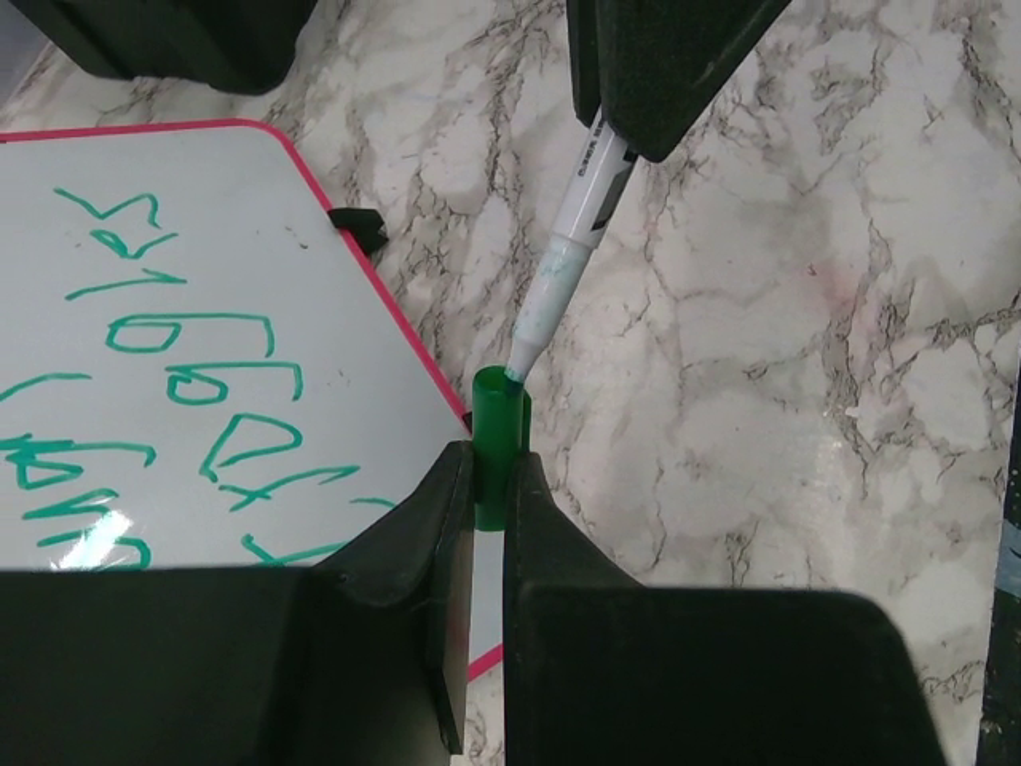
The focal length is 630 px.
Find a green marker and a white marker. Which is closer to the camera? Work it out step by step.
Green marker: pixel (501, 410), depth ≈ 13.0 cm
White marker: pixel (603, 168), depth ≈ 10.9 cm
Compare the depths: 10.9 < 13.0
Closer: white marker
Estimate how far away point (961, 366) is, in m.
0.318
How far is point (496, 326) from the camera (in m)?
0.360
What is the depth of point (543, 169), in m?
0.393
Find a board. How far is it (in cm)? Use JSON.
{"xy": [225, 398], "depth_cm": 27.9}
